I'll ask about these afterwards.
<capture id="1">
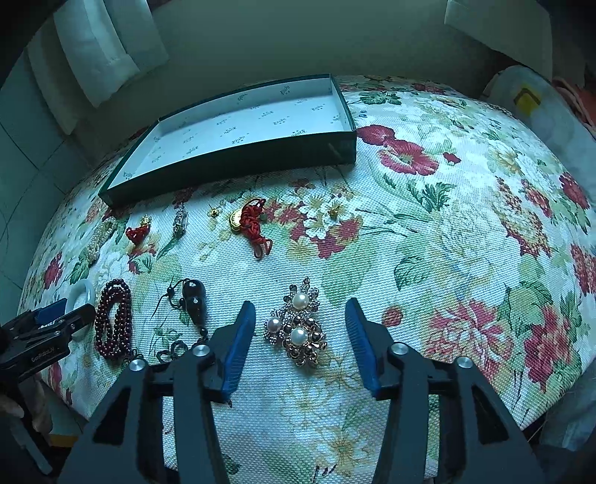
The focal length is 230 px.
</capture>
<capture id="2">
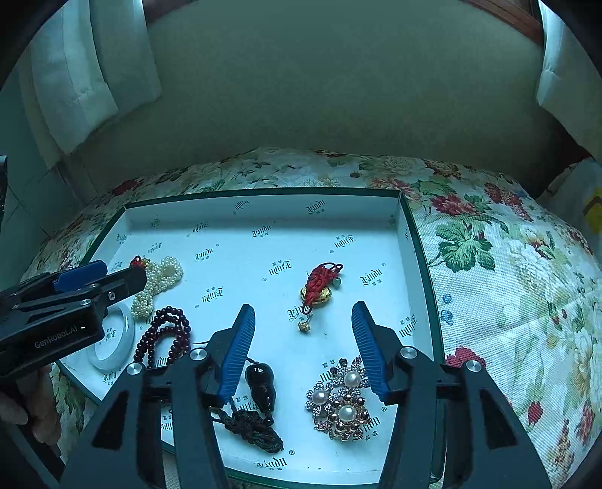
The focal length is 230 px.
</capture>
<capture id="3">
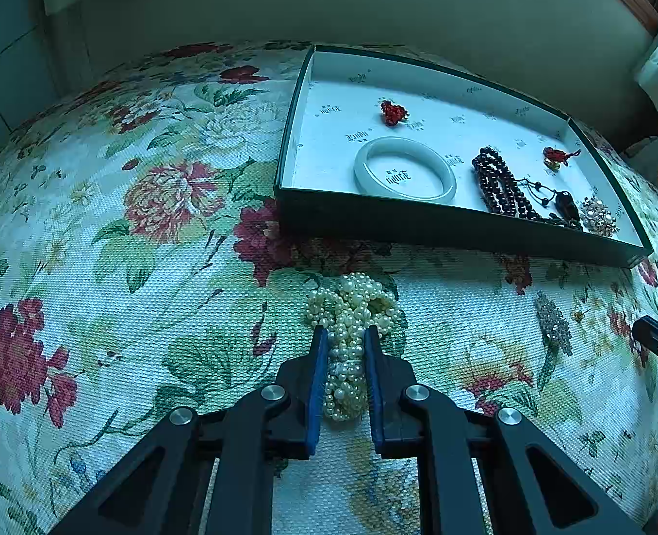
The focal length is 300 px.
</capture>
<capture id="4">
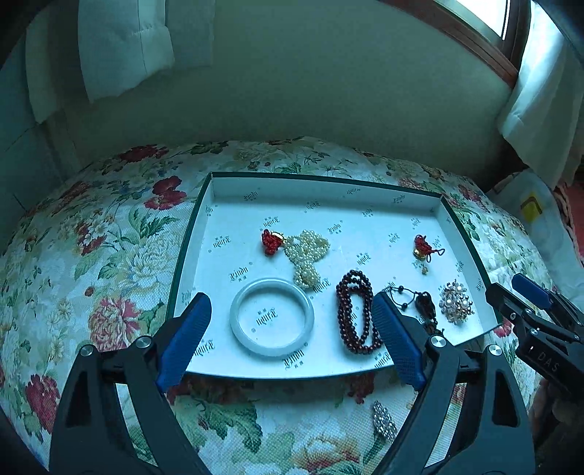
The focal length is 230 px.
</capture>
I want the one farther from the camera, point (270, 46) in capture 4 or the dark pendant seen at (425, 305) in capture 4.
Point (270, 46) in capture 4.
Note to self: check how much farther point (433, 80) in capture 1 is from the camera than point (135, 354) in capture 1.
25.8 centimeters.
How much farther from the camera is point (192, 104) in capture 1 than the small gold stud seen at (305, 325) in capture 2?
16.9 centimeters.
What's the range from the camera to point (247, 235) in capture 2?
21.4 centimeters.
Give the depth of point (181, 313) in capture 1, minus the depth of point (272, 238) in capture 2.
-6.3 centimeters.
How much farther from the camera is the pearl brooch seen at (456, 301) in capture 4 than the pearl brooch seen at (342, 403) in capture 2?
9.0 centimeters.
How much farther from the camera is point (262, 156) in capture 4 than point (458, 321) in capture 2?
21.6 centimeters.
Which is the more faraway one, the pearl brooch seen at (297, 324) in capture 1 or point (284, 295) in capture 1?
Point (284, 295) in capture 1.
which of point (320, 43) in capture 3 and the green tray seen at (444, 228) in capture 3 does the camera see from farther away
Point (320, 43) in capture 3.
